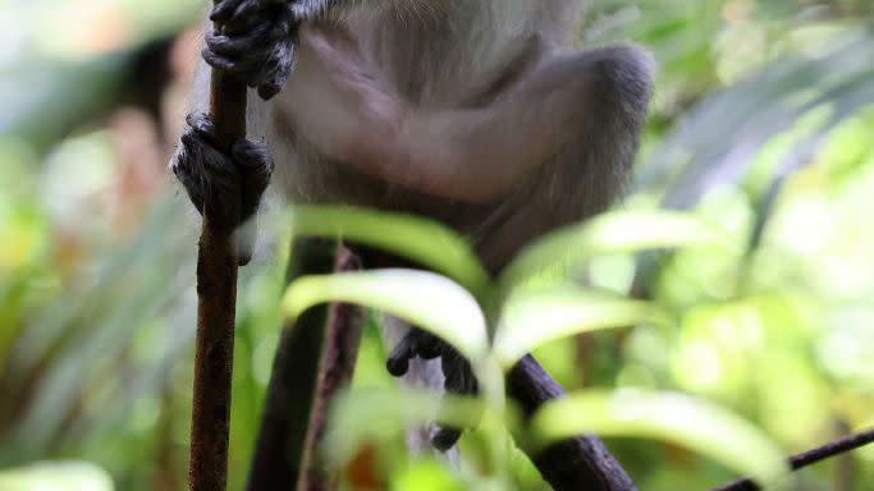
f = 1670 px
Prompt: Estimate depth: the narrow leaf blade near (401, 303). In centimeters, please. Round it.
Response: about 61 cm

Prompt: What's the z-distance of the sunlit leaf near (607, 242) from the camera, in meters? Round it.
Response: about 0.65 m

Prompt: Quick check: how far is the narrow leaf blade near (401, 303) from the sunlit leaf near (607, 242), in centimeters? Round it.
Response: about 9 cm

